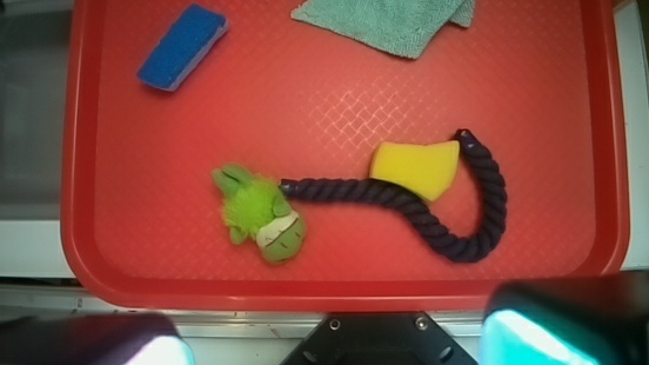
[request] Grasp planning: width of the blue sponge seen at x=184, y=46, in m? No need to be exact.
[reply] 0.03 meters
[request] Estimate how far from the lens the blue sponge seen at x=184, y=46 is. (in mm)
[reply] 268 millimeters
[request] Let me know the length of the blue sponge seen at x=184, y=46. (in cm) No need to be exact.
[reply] 7 centimeters
